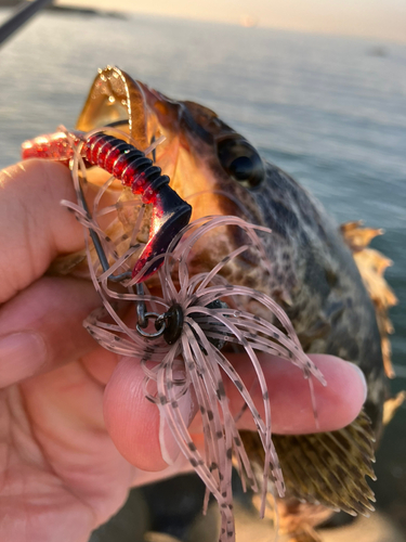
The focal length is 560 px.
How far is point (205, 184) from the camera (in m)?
0.155
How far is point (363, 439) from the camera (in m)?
0.182
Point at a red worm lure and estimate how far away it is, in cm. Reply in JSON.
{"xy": [130, 177], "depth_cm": 13.3}
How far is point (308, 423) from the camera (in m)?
0.172
